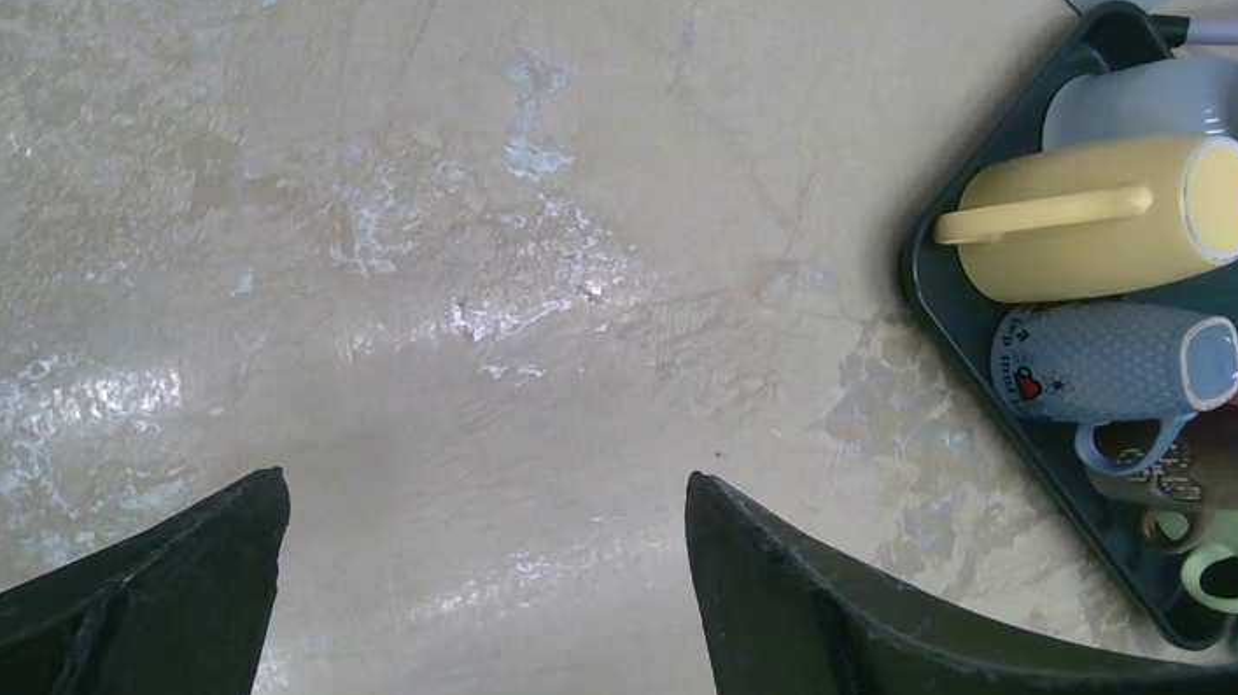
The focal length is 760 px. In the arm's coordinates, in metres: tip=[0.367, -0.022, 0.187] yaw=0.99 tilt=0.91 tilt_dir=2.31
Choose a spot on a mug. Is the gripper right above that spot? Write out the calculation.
Mug: pixel (1111, 216)
Where the gripper would land: (376, 430)
Error right in the picture ≈ 0.315 m
Error up in the picture ≈ 0.096 m
Picture right, in the arm's axes = (cos(yaw), sin(yaw)) = (cos(0.99), sin(0.99)) = (0.549, 0.836)
Picture up, in the arm's axes = (-sin(yaw), cos(yaw)) = (-0.836, 0.549)
Move = error right × picture right + error up × picture up = 0.315 × (0.549, 0.836) + 0.096 × (-0.836, 0.549) = (0.093, 0.316) m
New position = tip + move = (0.367, -0.022) + (0.093, 0.316) = (0.460, 0.294) m
Length of the move = √(0.093² + 0.316²) = 0.329 m
Lined up (within 0.02 m)? 0.329 ≥ 0.02, so no
